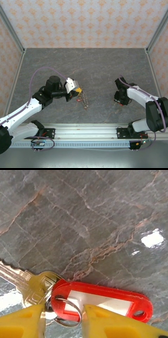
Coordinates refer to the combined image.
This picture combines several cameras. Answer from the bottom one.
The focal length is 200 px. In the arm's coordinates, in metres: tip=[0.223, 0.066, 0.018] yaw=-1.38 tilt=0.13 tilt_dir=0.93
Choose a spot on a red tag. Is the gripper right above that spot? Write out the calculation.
Red tag: pixel (103, 302)
Spot straight below the gripper: (64, 307)
Offset right in the image ≈ 0.018 m
Offset up in the image ≈ 0.004 m
Image right, in the arm's axes = (cos(yaw), sin(yaw)) = (cos(-1.38), sin(-1.38)) = (0.190, -0.982)
Image up, in the arm's axes = (-sin(yaw), cos(yaw)) = (0.982, 0.190)
Move = offset right × image right + offset up × image up = 0.018 × (0.190, -0.982) + 0.004 × (0.982, 0.190) = (0.007, -0.017) m
Goal = tip + move = (0.223, 0.066) + (0.007, -0.017) = (0.230, 0.049) m
Length of the move = √(0.007² + (-0.017)²) = 0.018 m
Lined up (within 0.02 m)? 0.018 < 0.02, so yes
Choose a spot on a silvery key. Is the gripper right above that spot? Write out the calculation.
Silvery key: pixel (6, 270)
Spot straight below the gripper: (64, 307)
Offset right in the image ≈ -0.027 m
Offset up in the image ≈ 0.017 m
Image right, in the arm's axes = (cos(yaw), sin(yaw)) = (cos(-1.38), sin(-1.38)) = (0.190, -0.982)
Image up, in the arm's axes = (-sin(yaw), cos(yaw)) = (0.982, 0.190)
Move = offset right × image right + offset up × image up = -0.027 × (0.190, -0.982) + 0.017 × (0.982, 0.190) = (0.012, 0.030) m
Goal = tip + move = (0.223, 0.066) + (0.012, 0.030) = (0.235, 0.096) m
Length of the move = √(0.012² + 0.030²) = 0.032 m
Lined up (within 0.02 m)? 0.032 ≥ 0.02, so no
